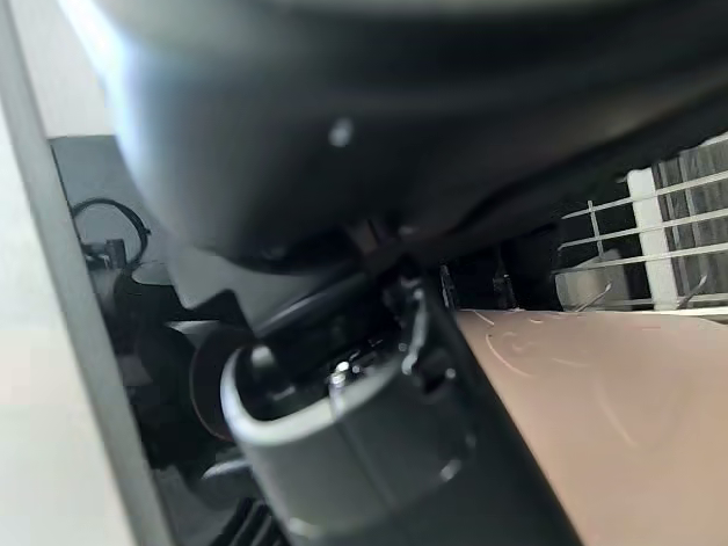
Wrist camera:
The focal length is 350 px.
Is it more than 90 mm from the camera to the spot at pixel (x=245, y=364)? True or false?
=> false
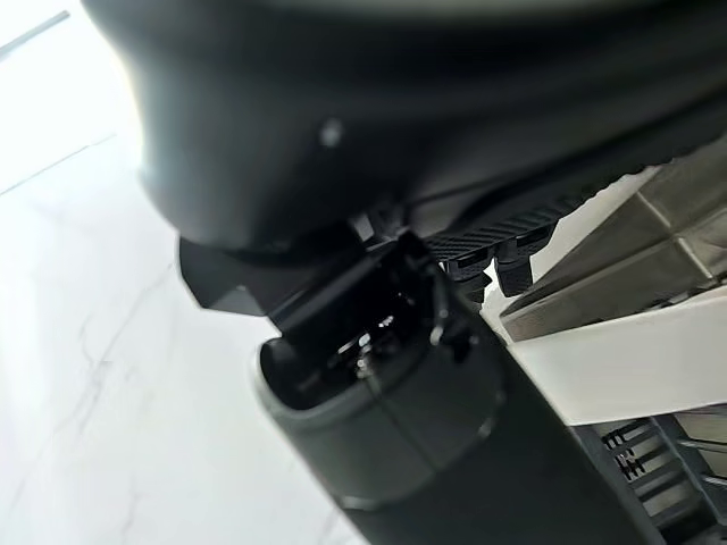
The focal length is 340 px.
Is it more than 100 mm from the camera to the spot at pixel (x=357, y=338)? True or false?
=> false
